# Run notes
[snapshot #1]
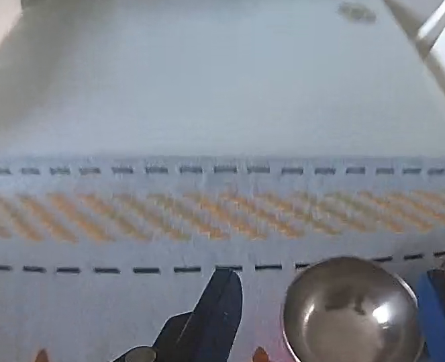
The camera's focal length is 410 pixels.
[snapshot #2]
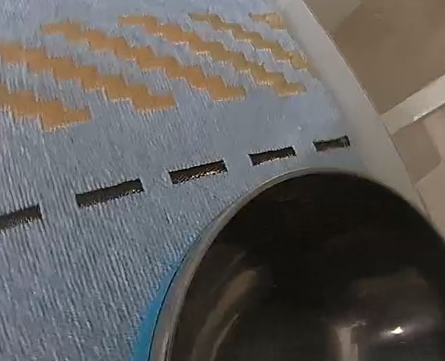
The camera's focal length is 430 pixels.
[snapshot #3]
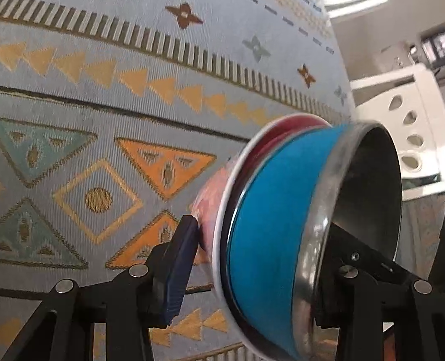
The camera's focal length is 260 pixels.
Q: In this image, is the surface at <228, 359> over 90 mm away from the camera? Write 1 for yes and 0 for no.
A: 1
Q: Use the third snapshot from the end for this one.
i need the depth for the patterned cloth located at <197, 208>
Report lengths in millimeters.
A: 441
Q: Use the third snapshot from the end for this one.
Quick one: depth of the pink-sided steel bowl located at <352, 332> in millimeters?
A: 326
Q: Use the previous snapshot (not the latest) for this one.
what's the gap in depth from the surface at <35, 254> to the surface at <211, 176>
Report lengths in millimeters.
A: 45
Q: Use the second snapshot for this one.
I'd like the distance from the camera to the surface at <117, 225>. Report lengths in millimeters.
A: 152
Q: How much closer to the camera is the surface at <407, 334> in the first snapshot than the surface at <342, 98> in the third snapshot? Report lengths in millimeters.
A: 108
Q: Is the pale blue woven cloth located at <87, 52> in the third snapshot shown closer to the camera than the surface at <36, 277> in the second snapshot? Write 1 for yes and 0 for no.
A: 0
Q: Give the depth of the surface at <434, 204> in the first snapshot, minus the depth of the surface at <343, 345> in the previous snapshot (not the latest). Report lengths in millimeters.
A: 306
